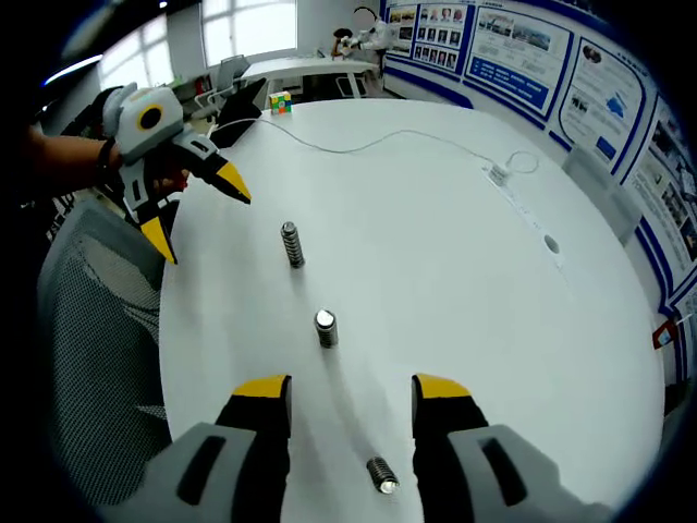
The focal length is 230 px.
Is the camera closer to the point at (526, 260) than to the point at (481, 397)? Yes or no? No.
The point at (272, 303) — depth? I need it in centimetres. ~21.7 cm.
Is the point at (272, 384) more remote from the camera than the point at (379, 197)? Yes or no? No.
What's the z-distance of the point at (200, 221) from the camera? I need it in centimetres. ~27.7 cm.
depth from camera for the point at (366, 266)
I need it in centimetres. ~24.6 cm.
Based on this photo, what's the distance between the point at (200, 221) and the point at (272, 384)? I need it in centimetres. ~28.8 cm.
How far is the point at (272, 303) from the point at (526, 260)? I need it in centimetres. ~34.1 cm.
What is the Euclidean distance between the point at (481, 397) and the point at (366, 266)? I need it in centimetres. ~18.3 cm.
